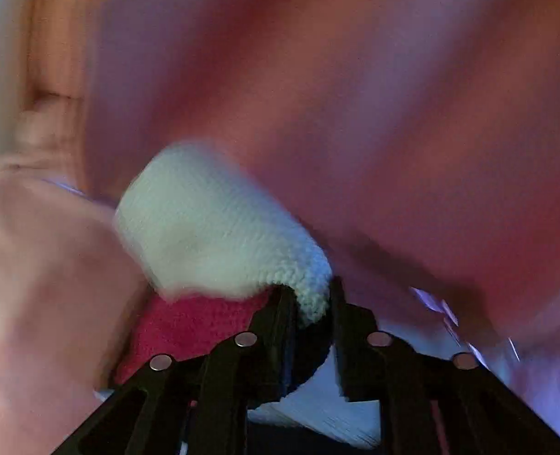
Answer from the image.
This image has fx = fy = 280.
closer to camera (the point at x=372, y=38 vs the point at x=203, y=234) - the point at x=203, y=234
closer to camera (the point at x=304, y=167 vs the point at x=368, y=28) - the point at x=368, y=28
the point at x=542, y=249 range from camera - 26.6 cm
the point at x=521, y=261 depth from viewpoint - 29.4 cm
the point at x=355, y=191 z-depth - 31.8 cm
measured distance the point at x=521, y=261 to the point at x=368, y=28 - 36.5 cm
